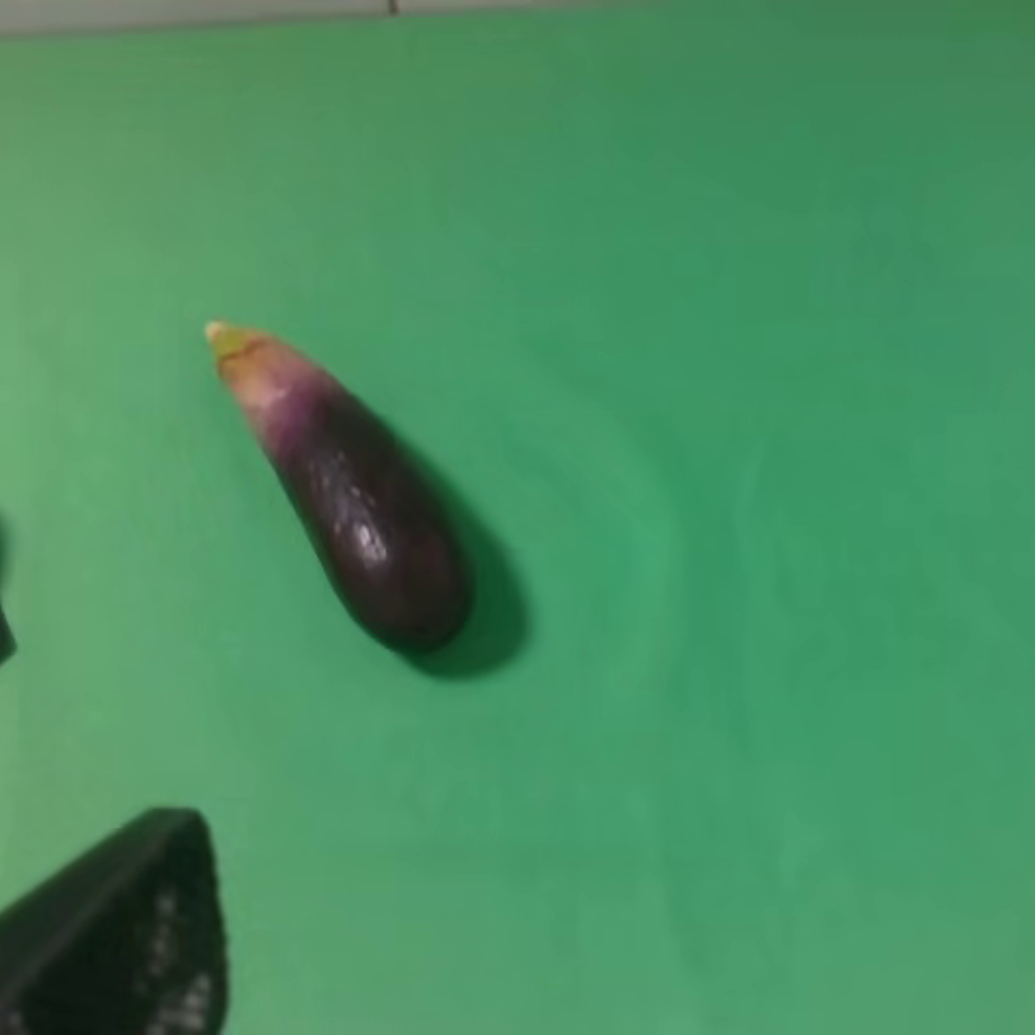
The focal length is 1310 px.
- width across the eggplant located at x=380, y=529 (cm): 3.8
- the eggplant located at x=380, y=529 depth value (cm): 40.7
